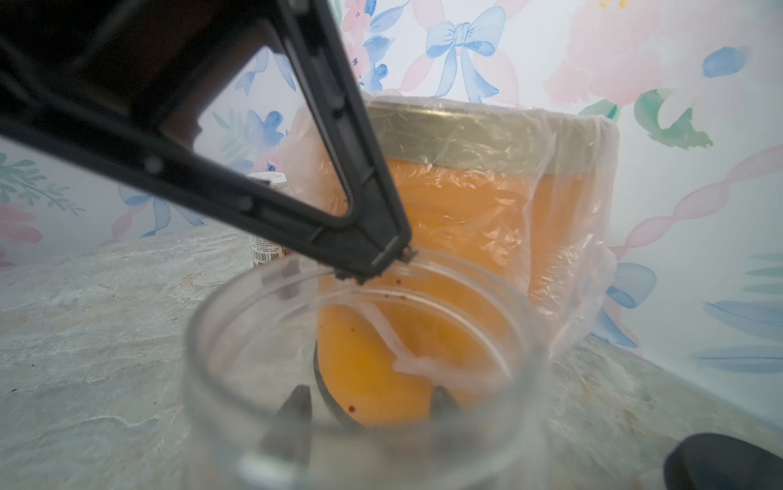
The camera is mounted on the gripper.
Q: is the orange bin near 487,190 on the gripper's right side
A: Yes
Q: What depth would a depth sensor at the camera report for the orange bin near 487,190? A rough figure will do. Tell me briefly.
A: The depth is 15 centimeters.
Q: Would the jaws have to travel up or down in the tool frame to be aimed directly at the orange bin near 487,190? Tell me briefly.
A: Shift up.
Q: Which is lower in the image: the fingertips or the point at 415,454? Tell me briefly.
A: In the image, the point at 415,454 appears lower than the fingertips.
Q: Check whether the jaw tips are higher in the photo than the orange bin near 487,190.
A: No.
